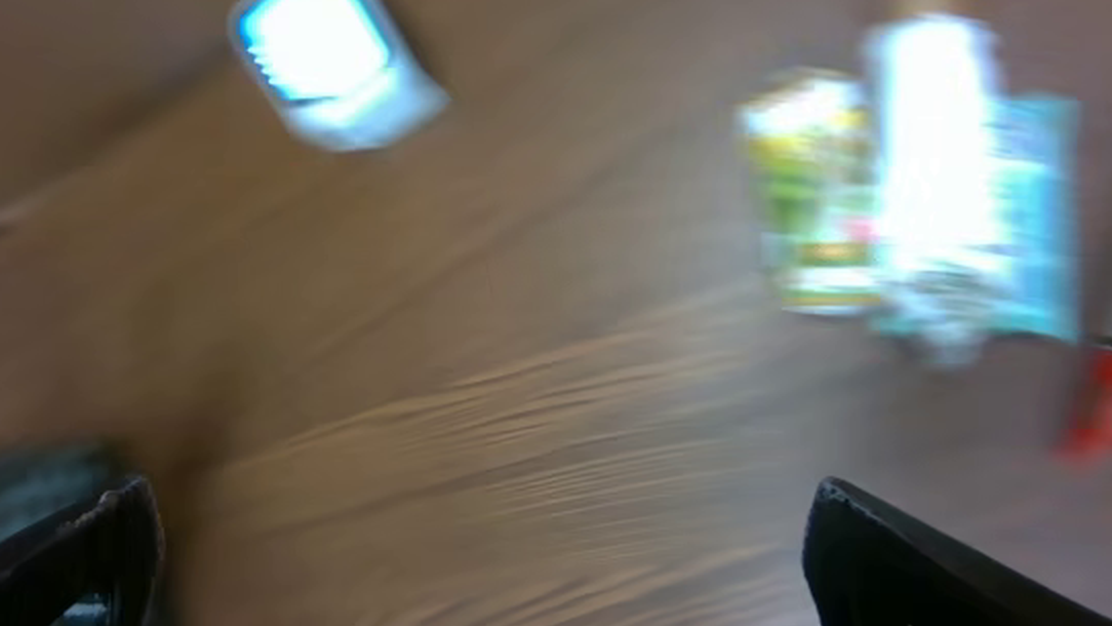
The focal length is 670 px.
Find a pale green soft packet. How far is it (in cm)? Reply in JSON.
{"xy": [1041, 115], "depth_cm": 36.8}
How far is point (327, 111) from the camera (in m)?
0.534
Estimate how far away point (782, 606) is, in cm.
42.0
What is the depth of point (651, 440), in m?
0.465
